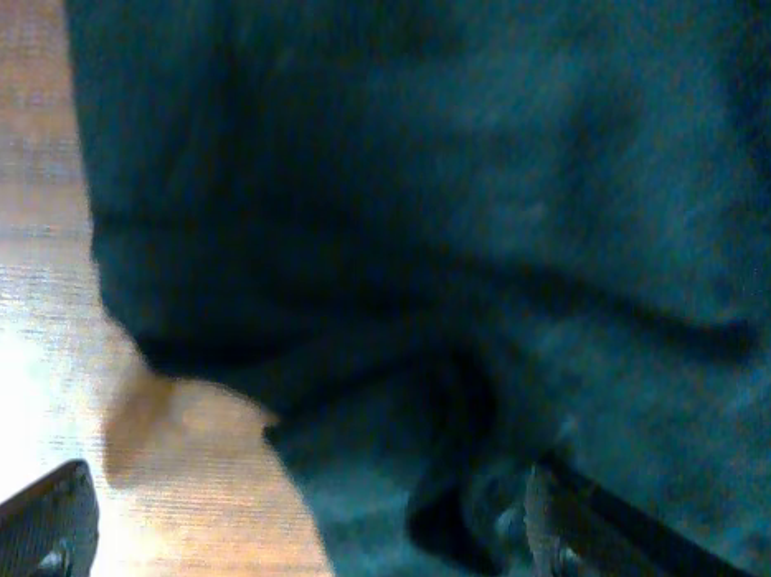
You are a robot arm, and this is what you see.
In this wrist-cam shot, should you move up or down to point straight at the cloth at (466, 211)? up
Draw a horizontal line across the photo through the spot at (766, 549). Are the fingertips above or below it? above
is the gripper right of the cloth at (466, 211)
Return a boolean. false
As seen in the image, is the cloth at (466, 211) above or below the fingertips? above
